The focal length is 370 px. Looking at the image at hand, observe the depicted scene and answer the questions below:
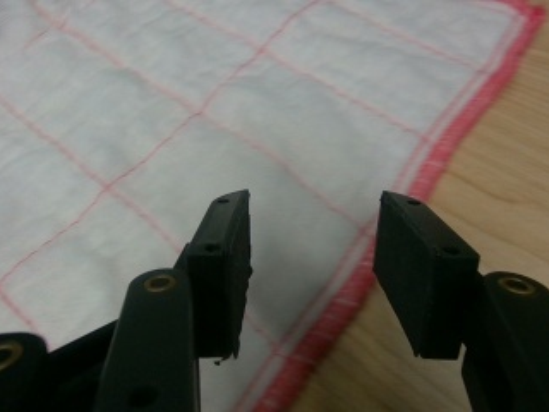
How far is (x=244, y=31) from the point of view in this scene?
17.4cm

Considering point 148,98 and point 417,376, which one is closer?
point 417,376

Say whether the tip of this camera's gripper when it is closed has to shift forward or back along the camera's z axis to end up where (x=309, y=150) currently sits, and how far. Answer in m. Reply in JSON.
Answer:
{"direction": "forward", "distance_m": 0.029}

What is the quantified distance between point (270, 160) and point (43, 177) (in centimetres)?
8.4

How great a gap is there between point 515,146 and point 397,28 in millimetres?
77

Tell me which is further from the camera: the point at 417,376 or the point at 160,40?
the point at 160,40

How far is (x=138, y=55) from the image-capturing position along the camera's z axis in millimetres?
169

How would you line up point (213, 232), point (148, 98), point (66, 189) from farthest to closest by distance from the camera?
point (148, 98) > point (66, 189) > point (213, 232)

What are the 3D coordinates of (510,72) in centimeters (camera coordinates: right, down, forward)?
(10.1, -5.7, 15.7)

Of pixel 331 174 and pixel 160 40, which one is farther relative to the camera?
pixel 160 40

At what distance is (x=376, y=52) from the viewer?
16.5 cm

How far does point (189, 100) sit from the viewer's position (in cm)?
15.5

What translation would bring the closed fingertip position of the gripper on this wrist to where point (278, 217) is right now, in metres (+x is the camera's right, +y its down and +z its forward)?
(-0.008, -0.005, 0.016)

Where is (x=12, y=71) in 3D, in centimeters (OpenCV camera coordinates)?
(-11.7, -6.0, 16.6)

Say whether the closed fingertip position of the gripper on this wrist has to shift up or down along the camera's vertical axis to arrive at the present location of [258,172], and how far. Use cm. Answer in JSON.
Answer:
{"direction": "up", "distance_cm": 2.1}

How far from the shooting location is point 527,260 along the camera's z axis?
0.118 metres

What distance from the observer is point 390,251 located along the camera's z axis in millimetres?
84

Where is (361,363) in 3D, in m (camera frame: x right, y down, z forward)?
(0.025, 0.045, 0.105)

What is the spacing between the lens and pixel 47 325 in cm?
11.2

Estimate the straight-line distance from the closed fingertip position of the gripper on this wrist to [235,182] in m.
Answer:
0.037

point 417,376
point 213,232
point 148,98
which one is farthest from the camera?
point 148,98

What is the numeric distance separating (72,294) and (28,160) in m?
0.060

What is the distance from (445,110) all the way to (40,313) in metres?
0.161

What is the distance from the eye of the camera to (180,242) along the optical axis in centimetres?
12.4

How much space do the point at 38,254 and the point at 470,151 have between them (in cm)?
15.7

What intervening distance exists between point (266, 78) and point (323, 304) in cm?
9.8

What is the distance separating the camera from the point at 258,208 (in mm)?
130
